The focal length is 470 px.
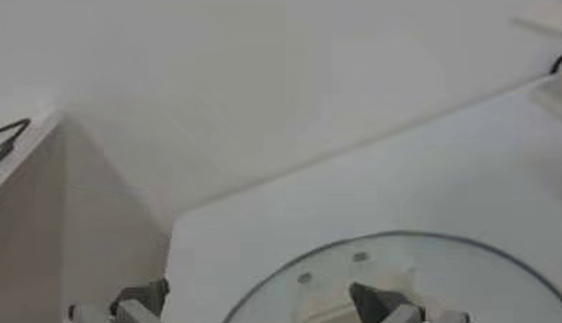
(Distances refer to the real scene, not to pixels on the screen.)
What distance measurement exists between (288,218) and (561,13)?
35.0 centimetres

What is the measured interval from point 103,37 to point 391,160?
0.389 meters

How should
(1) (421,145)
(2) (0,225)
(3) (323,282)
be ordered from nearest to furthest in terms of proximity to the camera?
(3) (323,282), (1) (421,145), (2) (0,225)

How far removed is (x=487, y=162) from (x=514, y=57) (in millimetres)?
180

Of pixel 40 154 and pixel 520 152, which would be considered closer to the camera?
pixel 520 152

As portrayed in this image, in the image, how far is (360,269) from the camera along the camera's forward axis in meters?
0.429

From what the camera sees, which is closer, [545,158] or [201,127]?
[545,158]

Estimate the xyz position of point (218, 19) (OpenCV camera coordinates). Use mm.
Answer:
(-77, -173, 573)

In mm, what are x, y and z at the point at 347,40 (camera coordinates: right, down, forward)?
(82, -150, 595)

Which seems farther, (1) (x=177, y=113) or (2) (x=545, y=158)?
(1) (x=177, y=113)

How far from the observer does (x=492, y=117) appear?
595 millimetres

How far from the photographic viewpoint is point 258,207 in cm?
60.7

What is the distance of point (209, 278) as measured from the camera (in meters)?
0.511

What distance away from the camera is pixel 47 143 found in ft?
2.027

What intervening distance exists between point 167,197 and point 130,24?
9.47 inches

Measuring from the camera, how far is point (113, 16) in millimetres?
560

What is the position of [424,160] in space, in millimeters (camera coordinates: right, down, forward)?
(168, -1, 567)

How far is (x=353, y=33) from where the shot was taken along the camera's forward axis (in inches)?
23.31

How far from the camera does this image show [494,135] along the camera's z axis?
1.839 ft

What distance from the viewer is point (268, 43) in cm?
58.9

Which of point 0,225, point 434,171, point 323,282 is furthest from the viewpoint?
point 0,225

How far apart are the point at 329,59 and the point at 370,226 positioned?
0.228 m

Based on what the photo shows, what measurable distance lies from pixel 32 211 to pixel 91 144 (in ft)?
0.484
